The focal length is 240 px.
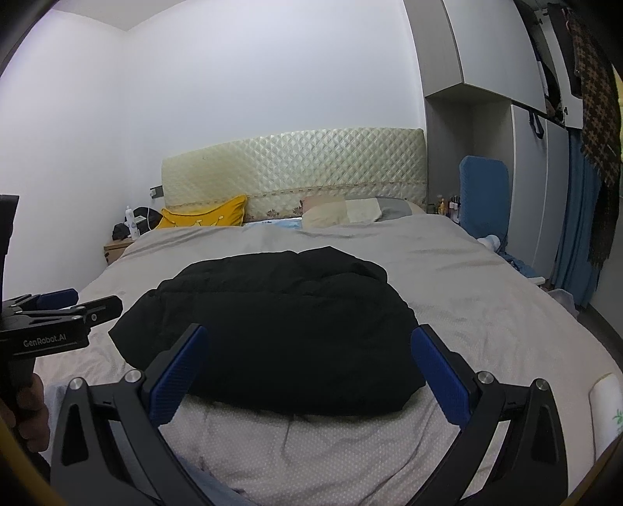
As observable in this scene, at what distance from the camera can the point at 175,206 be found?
1434 mm

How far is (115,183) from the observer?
135.0 cm

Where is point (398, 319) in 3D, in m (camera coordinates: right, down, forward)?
(0.136, 0.095, 0.341)

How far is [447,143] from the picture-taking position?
1.229 meters

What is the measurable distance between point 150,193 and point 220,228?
93.4 cm

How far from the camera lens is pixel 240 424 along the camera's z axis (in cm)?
28.1

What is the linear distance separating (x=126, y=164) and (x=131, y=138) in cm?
22.3

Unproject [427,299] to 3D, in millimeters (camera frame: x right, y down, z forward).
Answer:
(280, 101, 512)

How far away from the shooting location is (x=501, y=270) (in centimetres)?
59.1

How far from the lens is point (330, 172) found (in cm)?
133.7

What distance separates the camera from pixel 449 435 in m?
0.216

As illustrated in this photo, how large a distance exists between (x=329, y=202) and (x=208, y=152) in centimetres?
83.7

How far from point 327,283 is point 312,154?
3.711 ft

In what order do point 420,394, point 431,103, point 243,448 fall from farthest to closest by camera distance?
point 431,103, point 420,394, point 243,448

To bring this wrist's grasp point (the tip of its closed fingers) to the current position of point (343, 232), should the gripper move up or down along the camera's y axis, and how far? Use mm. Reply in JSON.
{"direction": "up", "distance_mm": 136}

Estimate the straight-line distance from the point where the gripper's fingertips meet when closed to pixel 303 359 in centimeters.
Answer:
17.9

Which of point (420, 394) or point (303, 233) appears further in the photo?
point (303, 233)

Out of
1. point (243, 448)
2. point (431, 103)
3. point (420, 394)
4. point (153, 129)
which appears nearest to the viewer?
point (243, 448)

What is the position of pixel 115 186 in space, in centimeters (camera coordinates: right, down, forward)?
(-151.5, -55.3, 134.4)

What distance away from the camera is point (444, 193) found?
4.470 feet

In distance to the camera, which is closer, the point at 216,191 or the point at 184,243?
the point at 184,243

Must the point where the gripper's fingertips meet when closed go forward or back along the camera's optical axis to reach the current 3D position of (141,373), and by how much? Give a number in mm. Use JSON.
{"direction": "back", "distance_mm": 64}

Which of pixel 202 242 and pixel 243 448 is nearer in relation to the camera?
pixel 243 448

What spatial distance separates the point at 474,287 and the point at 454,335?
8.98 inches

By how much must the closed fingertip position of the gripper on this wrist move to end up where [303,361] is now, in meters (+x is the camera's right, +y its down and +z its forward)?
(-0.009, 0.094, 0.152)

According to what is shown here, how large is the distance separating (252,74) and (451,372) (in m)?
1.693

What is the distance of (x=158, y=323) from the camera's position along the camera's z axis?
321mm
